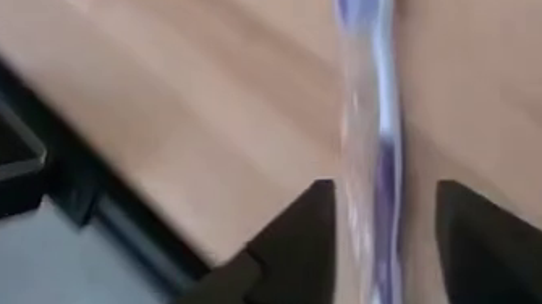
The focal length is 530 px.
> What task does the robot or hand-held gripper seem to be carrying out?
Picking up a slim purple-and-white item
> Which is closer to the camera if you compare the purple-and-white toothbrush near <361, 21> and point <230, 288>? Answer in a sentence.
When the purple-and-white toothbrush near <361, 21> and point <230, 288> are compared by distance to the camera, the closer is point <230, 288>.
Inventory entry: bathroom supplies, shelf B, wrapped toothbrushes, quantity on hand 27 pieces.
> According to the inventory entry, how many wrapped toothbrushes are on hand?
There are 27 pieces on hand.
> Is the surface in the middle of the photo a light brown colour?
Yes, it is
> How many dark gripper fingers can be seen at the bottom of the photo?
Two
> Calculate the distance from point <356, 0> to point <118, 285>. A rough figure will do. Answer in a sentence.
Point <356, 0> and point <118, 285> are 16 cm apart.
